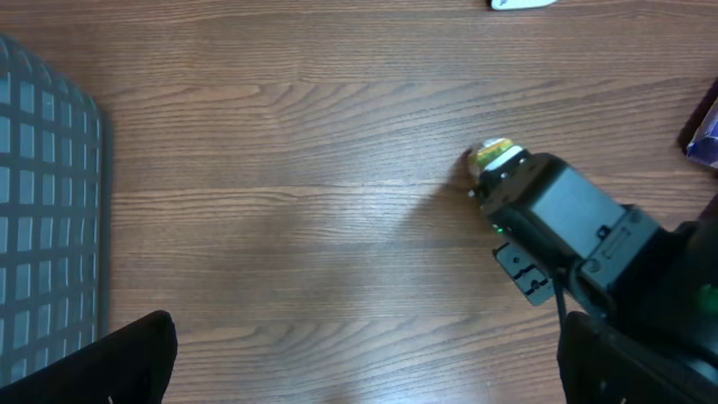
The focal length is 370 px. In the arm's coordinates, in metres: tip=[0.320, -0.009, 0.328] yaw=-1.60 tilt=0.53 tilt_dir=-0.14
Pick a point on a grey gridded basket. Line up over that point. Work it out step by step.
Grey gridded basket: at (56, 134)
Going straight down, the gripper lands at: (340, 251)
Error right in the picture ≈ -0.261 m
Error up in the picture ≈ 0.110 m
Picture right, in the arm's axes = (cos(yaw), sin(yaw)) = (cos(-1.60), sin(-1.60)) = (-0.029, -1.000)
Picture up, in the arm's axes = (-sin(yaw), cos(yaw)) = (1.000, -0.029)
Move = error right × picture right + error up × picture up = -0.261 × (-0.029, -1.000) + 0.110 × (1.000, -0.029) = (0.118, 0.258) m
Goal = tip + move = (0.320, -0.009) + (0.118, 0.258) = (0.438, 0.249) m
Distance to move = √(0.118² + 0.258²) = 0.284 m
Lined up before moving (within 0.02 m)? 0.284 ≥ 0.02, so no
